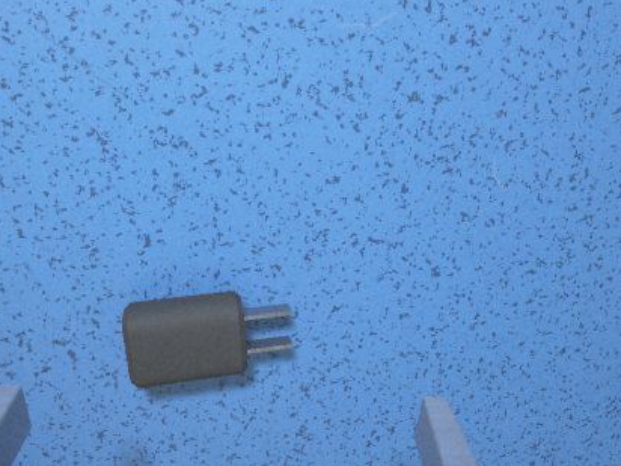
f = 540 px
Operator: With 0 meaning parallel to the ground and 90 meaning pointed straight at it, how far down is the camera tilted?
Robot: 68°
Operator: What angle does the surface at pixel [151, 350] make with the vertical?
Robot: 90°
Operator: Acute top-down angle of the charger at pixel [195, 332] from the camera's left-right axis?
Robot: 2°
